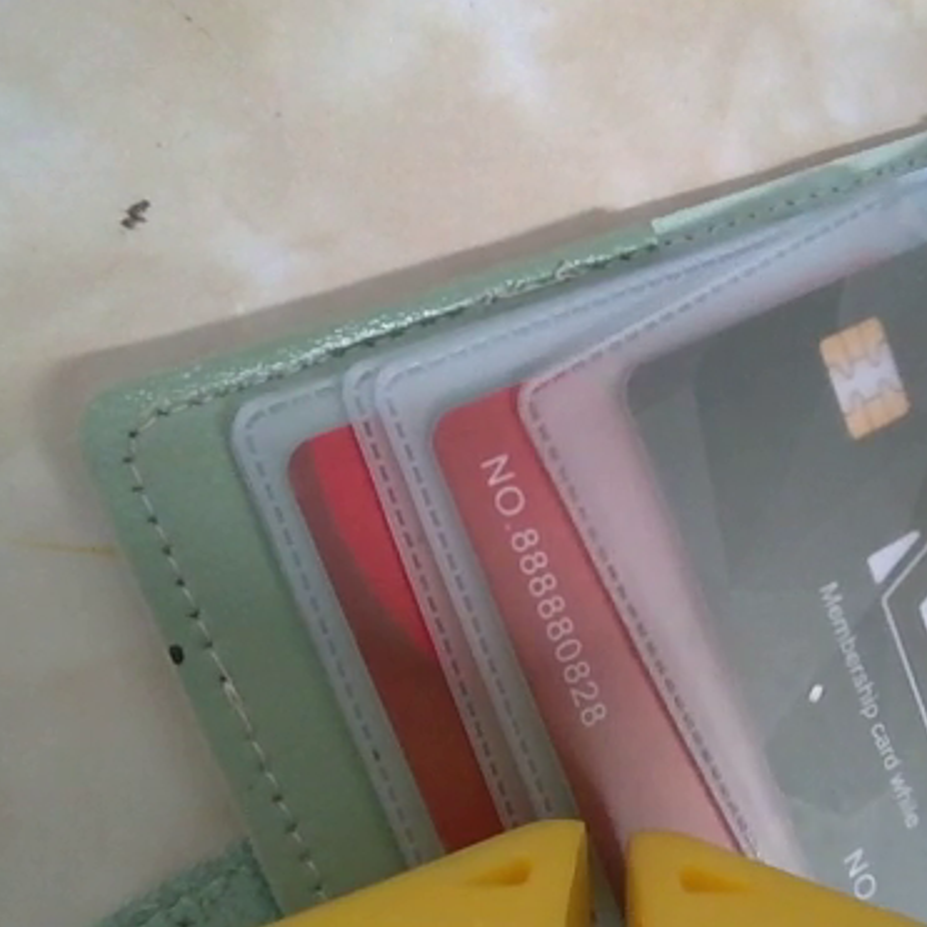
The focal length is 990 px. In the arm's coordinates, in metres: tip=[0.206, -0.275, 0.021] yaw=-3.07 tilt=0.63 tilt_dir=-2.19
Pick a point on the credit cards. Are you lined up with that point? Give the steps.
Credit cards: at (505, 633)
Spot straight below the gripper: (603, 872)
Error right in the image ~ -0.009 m
Error up in the image ~ 0.023 m
Image right, in the arm's axes = (cos(yaw), sin(yaw)) = (cos(-3.07), sin(-3.07)) = (-0.997, -0.072)
Image up, in the arm's axes = (-sin(yaw), cos(yaw)) = (0.072, -0.997)
Move = error right * image right + error up * image up = -0.009 * (-0.997, -0.072) + 0.023 * (0.072, -0.997) = (0.011, -0.022) m
New position = tip + move = (0.206, -0.275) + (0.011, -0.022) = (0.217, -0.297) m
Distance to move = sqrt(0.011**2 + (-0.022)**2) = 0.025 m
Lined up (within 0.02 m)? 0.025 >= 0.02, so no
